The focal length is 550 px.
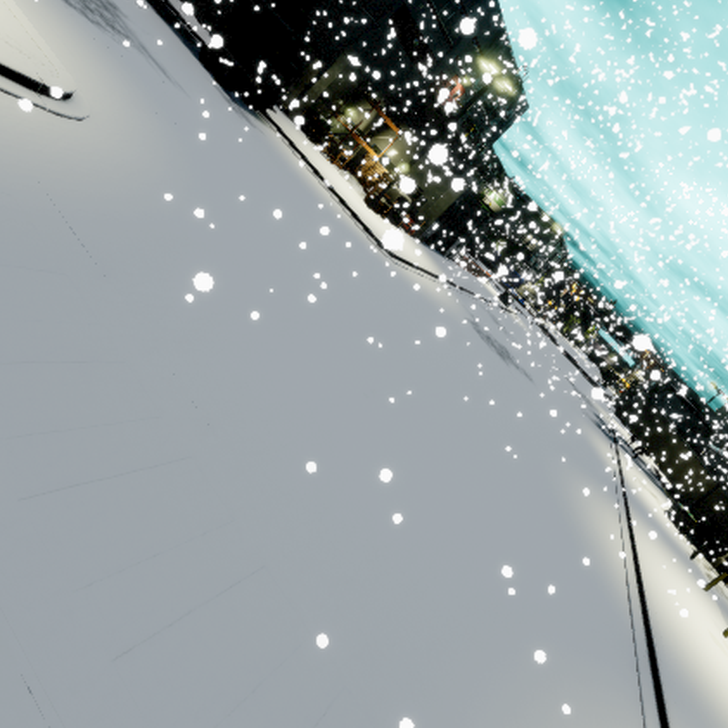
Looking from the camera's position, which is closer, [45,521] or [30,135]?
[45,521]

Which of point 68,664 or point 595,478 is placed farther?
point 595,478

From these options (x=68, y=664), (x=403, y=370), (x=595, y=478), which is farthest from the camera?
(x=595, y=478)

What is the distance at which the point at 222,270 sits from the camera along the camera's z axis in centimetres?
1062

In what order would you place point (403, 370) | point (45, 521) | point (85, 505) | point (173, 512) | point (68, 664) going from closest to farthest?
point (68, 664) → point (45, 521) → point (85, 505) → point (173, 512) → point (403, 370)

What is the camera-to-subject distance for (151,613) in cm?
484

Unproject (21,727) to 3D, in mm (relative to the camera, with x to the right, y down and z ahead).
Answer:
(-1980, 2126, 3765)

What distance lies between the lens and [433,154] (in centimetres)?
489

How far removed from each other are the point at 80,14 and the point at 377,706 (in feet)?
60.9

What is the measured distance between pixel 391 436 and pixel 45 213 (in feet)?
21.6

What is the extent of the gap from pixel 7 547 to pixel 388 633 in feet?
13.3

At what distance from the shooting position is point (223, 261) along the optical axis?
36.0ft

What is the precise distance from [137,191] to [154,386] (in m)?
5.16

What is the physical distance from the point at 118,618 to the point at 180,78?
65.1ft

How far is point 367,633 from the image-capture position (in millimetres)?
6470

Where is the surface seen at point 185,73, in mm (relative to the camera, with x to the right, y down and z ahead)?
(-6531, -11002, 21078)

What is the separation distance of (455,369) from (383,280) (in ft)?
14.5

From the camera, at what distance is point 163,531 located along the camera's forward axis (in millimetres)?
5489

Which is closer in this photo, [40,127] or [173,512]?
[173,512]

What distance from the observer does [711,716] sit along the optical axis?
12049 millimetres

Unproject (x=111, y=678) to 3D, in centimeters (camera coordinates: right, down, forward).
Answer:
(-170, 215, 429)

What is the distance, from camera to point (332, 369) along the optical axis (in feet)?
36.5

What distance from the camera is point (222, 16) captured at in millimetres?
24594
